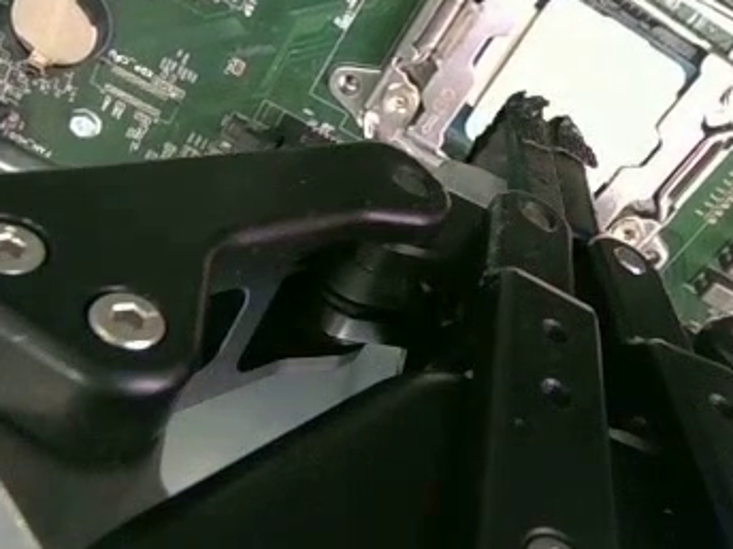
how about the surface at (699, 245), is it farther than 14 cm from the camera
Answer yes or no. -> yes
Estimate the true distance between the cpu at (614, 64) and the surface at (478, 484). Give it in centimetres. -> Looks like 14.4 cm.
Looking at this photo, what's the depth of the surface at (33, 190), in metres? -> The surface at (33, 190) sits about 0.081 m away.
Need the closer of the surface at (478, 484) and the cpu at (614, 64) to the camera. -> It's the surface at (478, 484).
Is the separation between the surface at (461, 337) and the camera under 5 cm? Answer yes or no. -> no
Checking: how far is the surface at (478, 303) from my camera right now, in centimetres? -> Looks like 9.9 cm.
